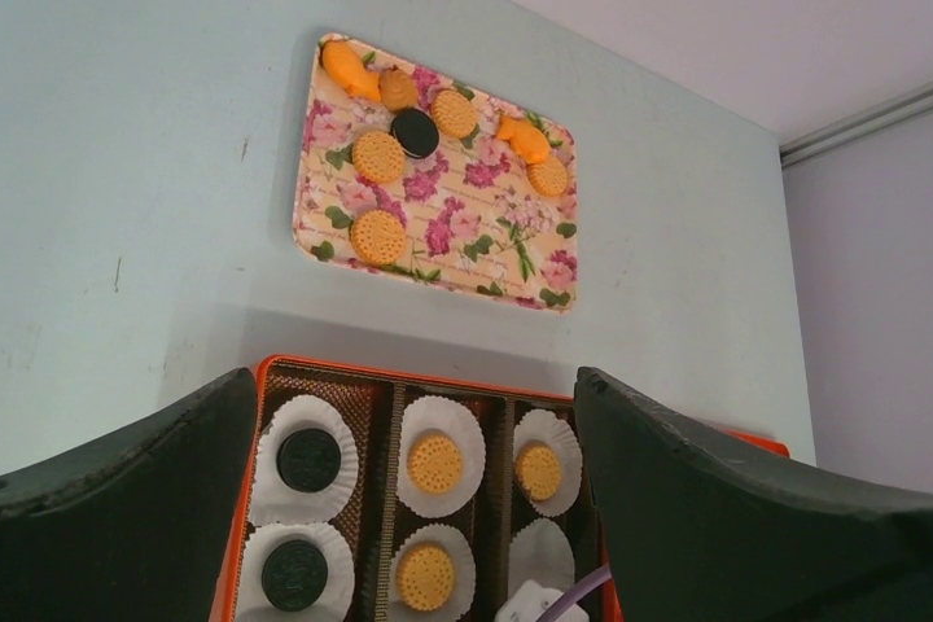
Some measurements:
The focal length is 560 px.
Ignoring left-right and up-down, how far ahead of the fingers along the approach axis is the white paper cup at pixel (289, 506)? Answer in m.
0.065

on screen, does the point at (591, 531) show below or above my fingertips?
below

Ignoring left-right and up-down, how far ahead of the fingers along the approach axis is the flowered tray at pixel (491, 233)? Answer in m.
0.324

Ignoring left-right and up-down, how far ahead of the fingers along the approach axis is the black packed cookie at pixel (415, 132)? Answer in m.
0.372

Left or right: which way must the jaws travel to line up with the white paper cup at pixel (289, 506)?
left

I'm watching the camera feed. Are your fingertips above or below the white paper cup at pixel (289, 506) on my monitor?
above

